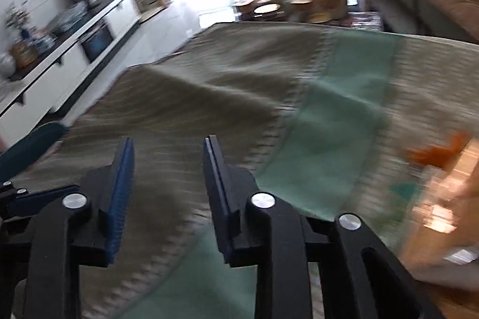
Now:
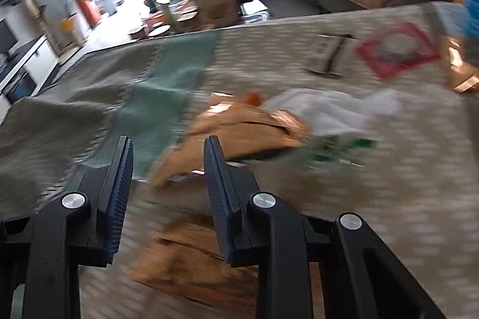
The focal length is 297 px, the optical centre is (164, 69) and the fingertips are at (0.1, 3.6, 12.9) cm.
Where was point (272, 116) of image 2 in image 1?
out of view
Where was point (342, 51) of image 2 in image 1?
out of view
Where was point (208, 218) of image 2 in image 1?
[463, 293]
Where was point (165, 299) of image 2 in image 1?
out of view
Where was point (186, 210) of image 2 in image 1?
[445, 285]
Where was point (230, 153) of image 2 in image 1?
out of view
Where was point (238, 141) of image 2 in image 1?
out of view
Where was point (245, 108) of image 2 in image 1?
out of view
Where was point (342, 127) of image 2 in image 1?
out of view
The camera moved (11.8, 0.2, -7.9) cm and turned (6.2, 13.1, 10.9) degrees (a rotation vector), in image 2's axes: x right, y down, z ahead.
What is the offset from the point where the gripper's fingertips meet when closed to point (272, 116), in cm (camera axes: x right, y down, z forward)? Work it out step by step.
Match in image 1: out of view, so can't triangulate
Estimated depth ≈ 16.4 cm
Right of the camera ≈ 6.3 cm
Down from the camera ≈ 2.8 cm
Offset = (right, down, depth) - fingertips = (6.3, 2.8, 16.4) - (0.1, 3.6, 12.9) = (6.2, -0.8, 3.5) cm
Between the fingers? no
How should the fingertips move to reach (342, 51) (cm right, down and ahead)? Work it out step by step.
Match in image 1: out of view, so can't triangulate
Estimated depth ≈ 25.2 cm
Right of the camera ≈ 17.4 cm
Down from the camera ≈ -1.8 cm
Offset = (right, down, depth) - fingertips = (17.4, -1.8, 25.2) - (0.1, 3.6, 12.9) = (17.3, -5.4, 12.3) cm
Between the fingers? no
